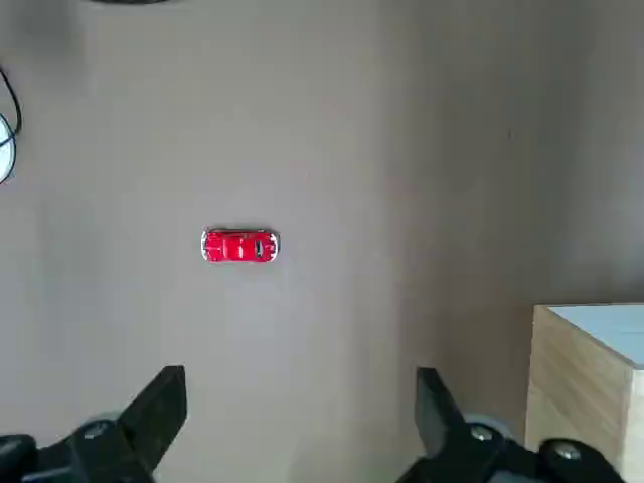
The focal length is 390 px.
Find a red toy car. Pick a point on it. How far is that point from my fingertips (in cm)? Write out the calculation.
Where the fingertips would meet: pixel (303, 373), depth: about 15.6 cm
Red toy car: pixel (240, 246), depth: about 58.2 cm
Forward = object depth - fingertip depth = 58.2 - 15.6 = 42.6 cm
Right of the fingertips: about -11.5 cm
Down from the fingertips: about -5.2 cm
Total distance = sqrt(forward^2 + right^2 + down^2) = sqrt(42.6^2 + (-11.5)^2 + (-5.2)^2) = 44.4 cm
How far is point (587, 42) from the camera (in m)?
0.540
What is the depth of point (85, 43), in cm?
56.2
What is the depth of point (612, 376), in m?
0.440
